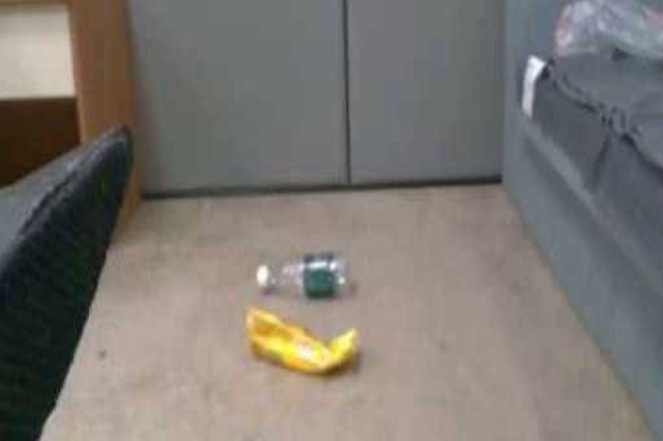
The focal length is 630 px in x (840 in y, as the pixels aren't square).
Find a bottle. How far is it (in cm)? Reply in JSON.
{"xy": [320, 275], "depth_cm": 119.7}
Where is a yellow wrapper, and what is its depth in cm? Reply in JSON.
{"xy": [281, 342], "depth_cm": 102.4}
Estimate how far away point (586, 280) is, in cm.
106.5
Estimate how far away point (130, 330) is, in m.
1.119
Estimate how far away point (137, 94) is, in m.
1.579
